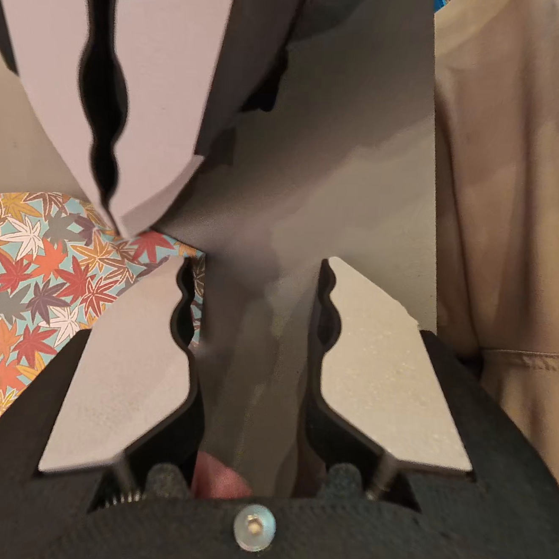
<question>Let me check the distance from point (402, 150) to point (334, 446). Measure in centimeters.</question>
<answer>Roughly 13.3 cm.</answer>
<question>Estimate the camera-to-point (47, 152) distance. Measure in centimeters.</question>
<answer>It's 14.5 cm away.</answer>
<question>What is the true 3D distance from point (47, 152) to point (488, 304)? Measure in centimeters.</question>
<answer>Estimated: 24.3 cm.</answer>
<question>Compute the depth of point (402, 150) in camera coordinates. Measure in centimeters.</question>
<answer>Depth: 15.7 cm.</answer>
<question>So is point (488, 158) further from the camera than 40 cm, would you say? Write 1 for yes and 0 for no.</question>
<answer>0</answer>
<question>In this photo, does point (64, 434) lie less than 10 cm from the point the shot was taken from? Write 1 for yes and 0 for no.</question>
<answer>1</answer>
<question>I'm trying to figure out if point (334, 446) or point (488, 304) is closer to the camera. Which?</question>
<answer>That would be point (334, 446).</answer>
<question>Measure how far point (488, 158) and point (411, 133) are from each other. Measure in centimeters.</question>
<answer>I'd say 7.3 cm.</answer>
